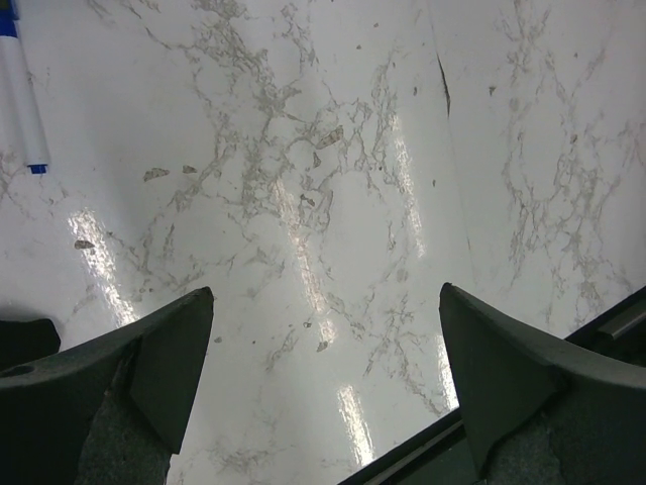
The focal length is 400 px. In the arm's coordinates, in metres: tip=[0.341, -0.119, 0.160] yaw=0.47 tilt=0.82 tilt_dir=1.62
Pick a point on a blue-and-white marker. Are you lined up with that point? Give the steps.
Blue-and-white marker: at (21, 108)
Where the gripper would land, going straight down: (245, 242)
Offset right in the image ≈ -0.123 m
Offset up in the image ≈ 0.084 m
Image right, in the arm's axes = (cos(yaw), sin(yaw)) = (cos(0.47), sin(0.47)) = (0.892, 0.453)
Image up, in the arm's axes = (-sin(yaw), cos(yaw)) = (-0.453, 0.892)
Move = offset right × image right + offset up × image up = -0.123 × (0.892, 0.453) + 0.084 × (-0.453, 0.892) = (-0.148, 0.019) m
Goal = tip + move = (0.341, -0.119) + (-0.148, 0.019) = (0.193, -0.100) m
Length of the move = √((-0.148)² + 0.019²) = 0.149 m
Lined up (within 0.02 m)? 0.149 ≥ 0.02, so no
